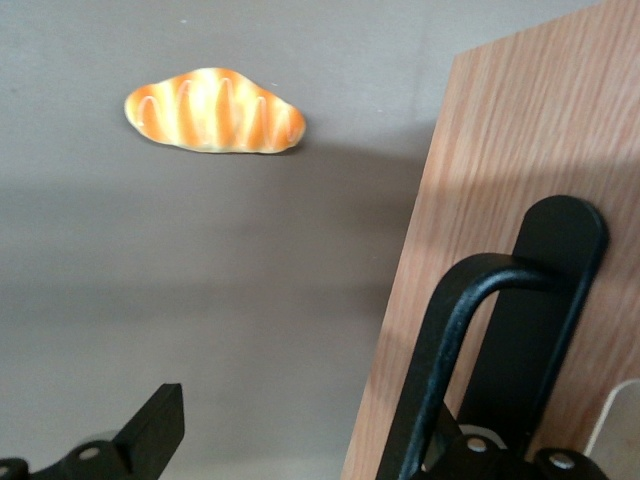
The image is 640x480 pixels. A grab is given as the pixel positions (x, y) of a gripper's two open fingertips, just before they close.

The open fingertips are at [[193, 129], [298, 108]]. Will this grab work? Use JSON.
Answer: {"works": false, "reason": "finger_hits_object"}

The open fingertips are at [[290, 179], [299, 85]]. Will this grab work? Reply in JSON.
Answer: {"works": false, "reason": "slips"}

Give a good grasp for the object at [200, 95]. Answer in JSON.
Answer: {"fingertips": [[217, 57], [223, 164]]}

